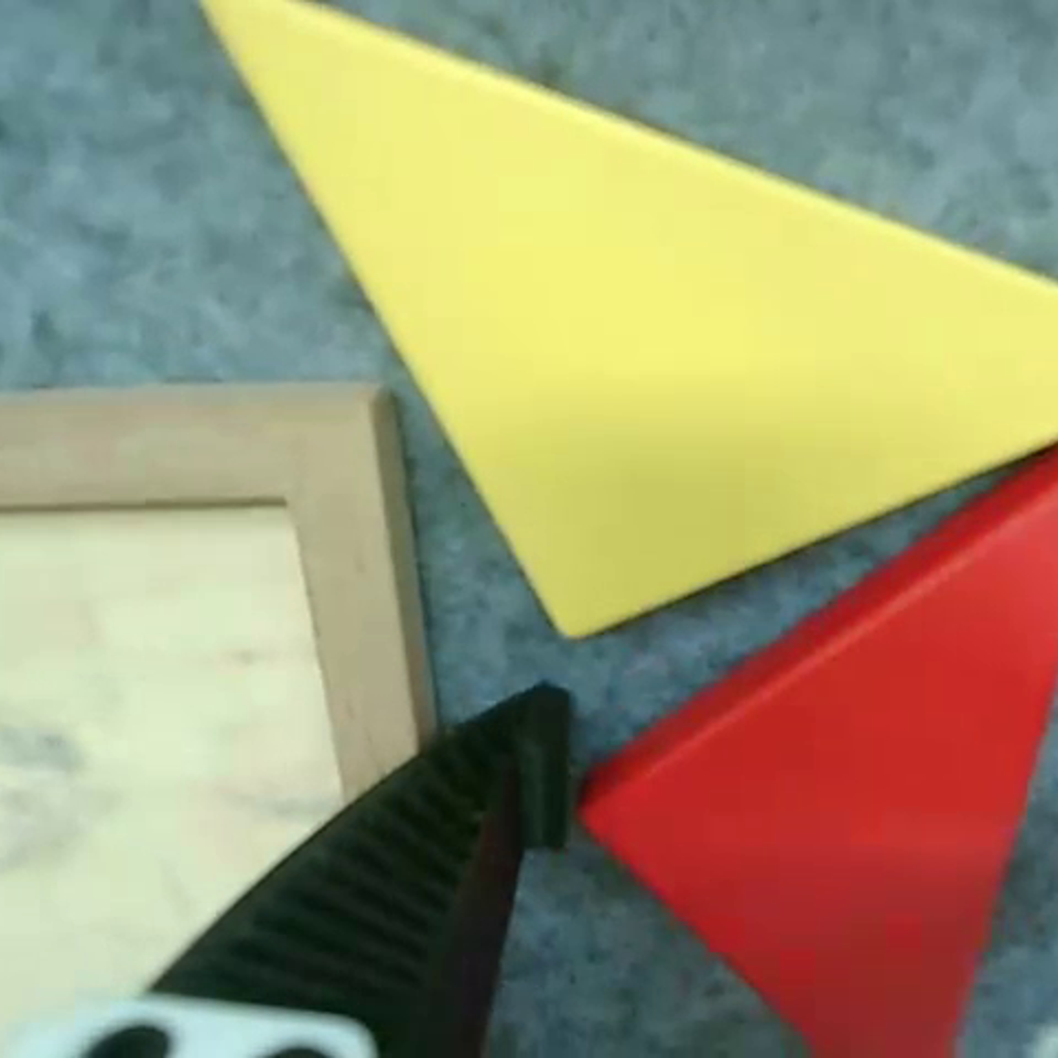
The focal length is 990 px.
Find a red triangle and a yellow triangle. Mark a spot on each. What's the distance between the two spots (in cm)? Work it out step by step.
Red triangle: pixel (821, 810), depth ≈ 10.8 cm
Yellow triangle: pixel (688, 364), depth ≈ 9.3 cm
Difference across the image ≈ 4.8 cm
Depth difference = 10.8 - 9.3 = 1.5 cm
Straight-line distance = sqrt(difference across the image^2 + depth difference^2) = sqrt(4.8^2 + 1.5^2) = 5.0 cm
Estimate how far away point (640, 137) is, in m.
0.086
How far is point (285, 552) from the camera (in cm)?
10.8
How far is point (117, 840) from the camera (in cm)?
12.3
